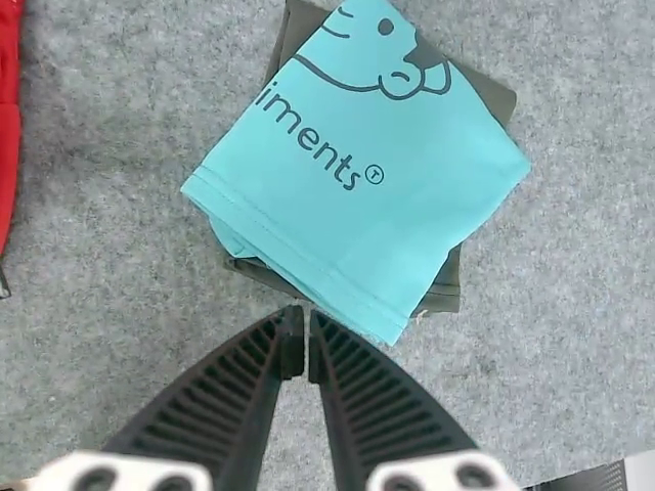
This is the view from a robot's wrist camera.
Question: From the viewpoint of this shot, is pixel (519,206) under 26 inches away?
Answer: yes

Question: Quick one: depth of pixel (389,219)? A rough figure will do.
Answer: approximately 26 centimetres

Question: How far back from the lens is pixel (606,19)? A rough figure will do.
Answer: approximately 35 centimetres

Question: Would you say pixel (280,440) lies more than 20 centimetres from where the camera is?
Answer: yes

